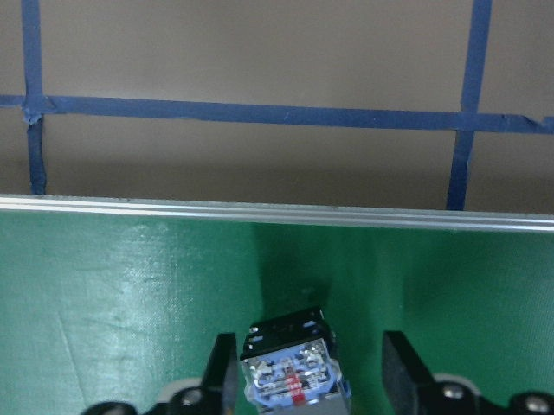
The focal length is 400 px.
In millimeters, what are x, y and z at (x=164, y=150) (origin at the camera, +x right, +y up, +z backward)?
(-66, 33, -232)

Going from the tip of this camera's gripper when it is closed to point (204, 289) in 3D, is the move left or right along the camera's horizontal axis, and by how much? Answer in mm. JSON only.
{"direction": "left", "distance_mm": 43}

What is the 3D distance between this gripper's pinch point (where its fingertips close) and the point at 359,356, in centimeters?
2.9

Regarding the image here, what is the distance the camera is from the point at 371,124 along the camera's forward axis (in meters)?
0.23

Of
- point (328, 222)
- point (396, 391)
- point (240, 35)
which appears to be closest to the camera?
point (396, 391)

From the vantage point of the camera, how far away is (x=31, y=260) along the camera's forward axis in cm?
17.3

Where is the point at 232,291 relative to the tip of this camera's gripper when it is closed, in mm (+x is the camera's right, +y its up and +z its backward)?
(-32, 22, -12)

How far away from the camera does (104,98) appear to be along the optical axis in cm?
22.7

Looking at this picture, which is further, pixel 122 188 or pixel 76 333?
pixel 122 188

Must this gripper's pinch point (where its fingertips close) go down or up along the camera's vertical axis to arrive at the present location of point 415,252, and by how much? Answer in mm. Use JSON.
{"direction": "up", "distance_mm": 39}

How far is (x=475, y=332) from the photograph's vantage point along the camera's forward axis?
171 mm

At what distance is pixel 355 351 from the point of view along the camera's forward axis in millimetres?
175

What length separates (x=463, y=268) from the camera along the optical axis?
0.545ft

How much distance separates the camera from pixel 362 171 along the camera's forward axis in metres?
0.23

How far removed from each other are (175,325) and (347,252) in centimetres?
8.1

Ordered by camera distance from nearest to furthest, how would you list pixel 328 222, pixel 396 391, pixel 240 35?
pixel 396 391 < pixel 328 222 < pixel 240 35

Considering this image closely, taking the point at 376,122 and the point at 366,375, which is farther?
the point at 376,122

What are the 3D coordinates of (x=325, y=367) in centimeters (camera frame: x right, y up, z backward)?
(1.8, -6.0, -15.0)

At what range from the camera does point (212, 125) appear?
0.23 meters

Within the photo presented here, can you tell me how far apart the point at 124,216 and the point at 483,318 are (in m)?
0.16

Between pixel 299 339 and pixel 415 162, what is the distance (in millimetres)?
129

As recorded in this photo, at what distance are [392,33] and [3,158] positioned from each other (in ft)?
0.77

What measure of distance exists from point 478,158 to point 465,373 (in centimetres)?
11.7

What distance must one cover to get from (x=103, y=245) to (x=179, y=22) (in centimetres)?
12.8

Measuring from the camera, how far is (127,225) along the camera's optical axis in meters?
0.17

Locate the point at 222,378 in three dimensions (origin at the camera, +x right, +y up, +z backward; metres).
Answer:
(-0.017, -0.051, -0.121)

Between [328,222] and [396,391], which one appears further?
[328,222]
